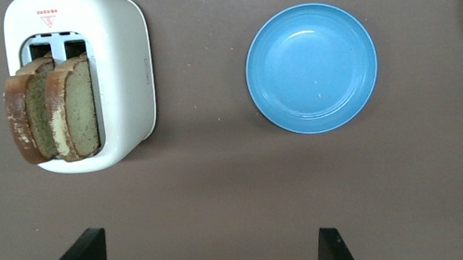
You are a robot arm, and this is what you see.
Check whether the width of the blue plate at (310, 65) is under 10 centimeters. No.
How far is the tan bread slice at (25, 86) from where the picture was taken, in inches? 14.2 inches.
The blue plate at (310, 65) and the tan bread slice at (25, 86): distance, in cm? 38.9 centimeters.
